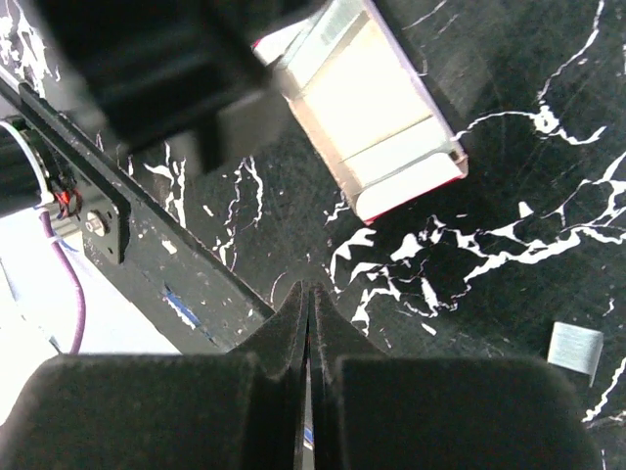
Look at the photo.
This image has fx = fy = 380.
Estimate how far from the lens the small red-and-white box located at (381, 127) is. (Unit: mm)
120 mm

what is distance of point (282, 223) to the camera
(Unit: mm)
174 mm

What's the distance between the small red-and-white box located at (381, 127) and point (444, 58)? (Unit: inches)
1.0 in

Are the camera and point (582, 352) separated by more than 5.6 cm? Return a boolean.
True

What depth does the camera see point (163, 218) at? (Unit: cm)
24.5 cm

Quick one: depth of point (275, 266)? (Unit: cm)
19.1 cm

